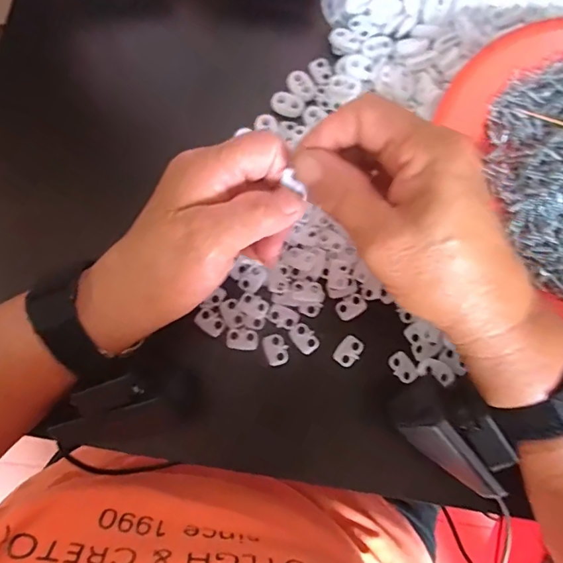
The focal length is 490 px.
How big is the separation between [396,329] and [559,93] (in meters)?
0.188

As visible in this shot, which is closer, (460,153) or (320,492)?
(460,153)

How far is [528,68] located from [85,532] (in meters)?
0.372

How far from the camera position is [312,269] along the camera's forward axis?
309mm

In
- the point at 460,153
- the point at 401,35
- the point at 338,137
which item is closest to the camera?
the point at 460,153

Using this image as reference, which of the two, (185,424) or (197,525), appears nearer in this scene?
(197,525)

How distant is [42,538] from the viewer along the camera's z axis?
0.741 ft

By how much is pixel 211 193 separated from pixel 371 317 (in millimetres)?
138

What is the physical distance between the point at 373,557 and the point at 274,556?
5.19 inches

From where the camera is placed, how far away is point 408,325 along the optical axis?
30.8cm

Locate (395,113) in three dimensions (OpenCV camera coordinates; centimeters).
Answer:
(5.0, -7.3, 21.3)

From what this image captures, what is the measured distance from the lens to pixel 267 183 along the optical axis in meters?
0.247

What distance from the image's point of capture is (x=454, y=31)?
0.324 metres

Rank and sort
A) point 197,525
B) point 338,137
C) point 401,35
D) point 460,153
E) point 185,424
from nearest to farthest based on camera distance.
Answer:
point 460,153 → point 338,137 → point 197,525 → point 185,424 → point 401,35

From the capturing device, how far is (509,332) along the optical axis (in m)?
0.212

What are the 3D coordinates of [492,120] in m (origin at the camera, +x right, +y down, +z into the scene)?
(0.139, -0.107, 0.321)

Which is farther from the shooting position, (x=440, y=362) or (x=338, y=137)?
(x=440, y=362)

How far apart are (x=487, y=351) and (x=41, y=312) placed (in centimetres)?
20.8

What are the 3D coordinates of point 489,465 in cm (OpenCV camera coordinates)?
(10.2, 9.1, 23.9)

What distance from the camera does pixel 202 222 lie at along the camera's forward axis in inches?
8.40

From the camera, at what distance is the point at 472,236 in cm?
20.1

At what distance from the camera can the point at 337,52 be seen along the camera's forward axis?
1.116 ft
